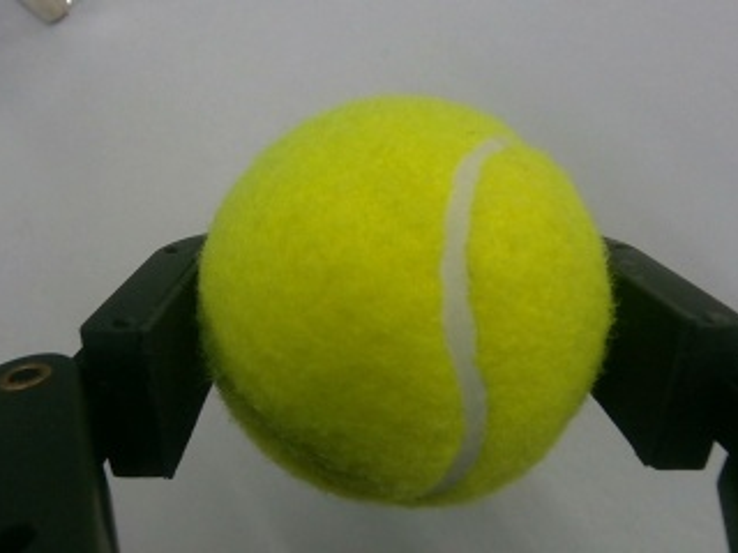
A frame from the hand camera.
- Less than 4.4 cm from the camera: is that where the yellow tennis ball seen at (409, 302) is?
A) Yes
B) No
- B)
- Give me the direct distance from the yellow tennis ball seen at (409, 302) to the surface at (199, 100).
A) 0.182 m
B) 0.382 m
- A)
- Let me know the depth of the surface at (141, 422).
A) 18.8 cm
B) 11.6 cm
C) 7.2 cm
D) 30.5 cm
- C)
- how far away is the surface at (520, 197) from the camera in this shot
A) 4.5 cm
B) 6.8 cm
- B)
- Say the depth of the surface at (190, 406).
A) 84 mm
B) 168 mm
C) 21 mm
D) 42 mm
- A)
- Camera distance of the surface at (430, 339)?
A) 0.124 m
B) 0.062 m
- B)
